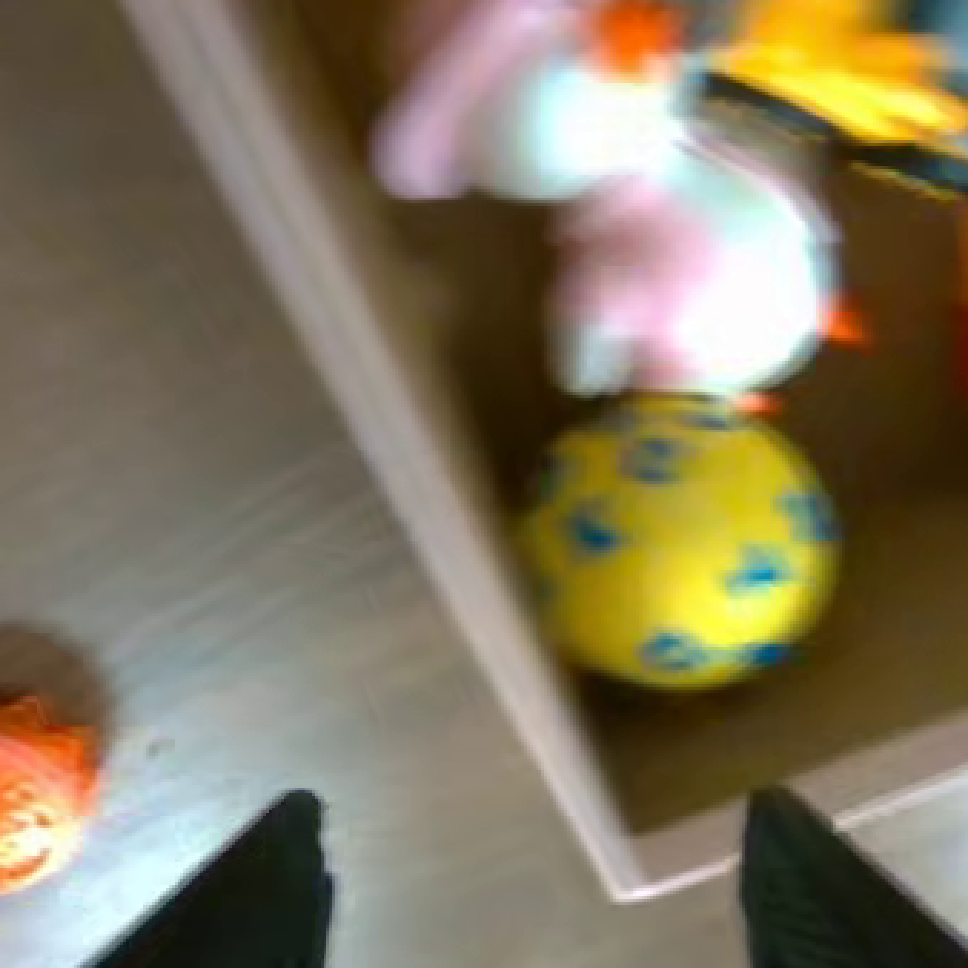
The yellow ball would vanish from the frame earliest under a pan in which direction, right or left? left
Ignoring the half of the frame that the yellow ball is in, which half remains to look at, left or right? left
